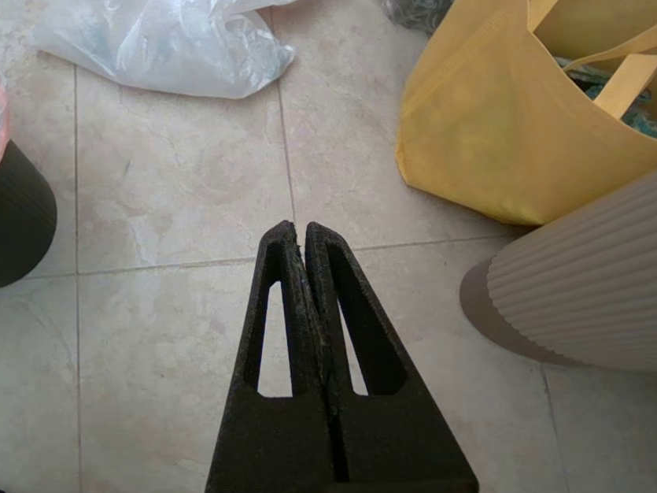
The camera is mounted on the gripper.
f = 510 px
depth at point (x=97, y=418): 60.8cm
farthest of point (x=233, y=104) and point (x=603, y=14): point (x=233, y=104)
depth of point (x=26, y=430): 59.1cm
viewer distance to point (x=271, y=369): 64.8cm
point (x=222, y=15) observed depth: 64.3cm
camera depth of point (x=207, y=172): 70.5cm
